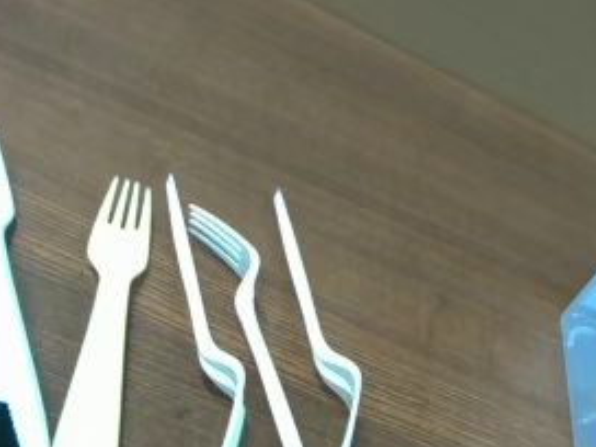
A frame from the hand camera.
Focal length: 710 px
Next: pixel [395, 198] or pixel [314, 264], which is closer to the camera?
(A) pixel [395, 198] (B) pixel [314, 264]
B
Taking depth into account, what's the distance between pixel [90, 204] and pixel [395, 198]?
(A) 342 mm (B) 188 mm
B
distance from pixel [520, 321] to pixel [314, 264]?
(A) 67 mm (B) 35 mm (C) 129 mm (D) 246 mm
C
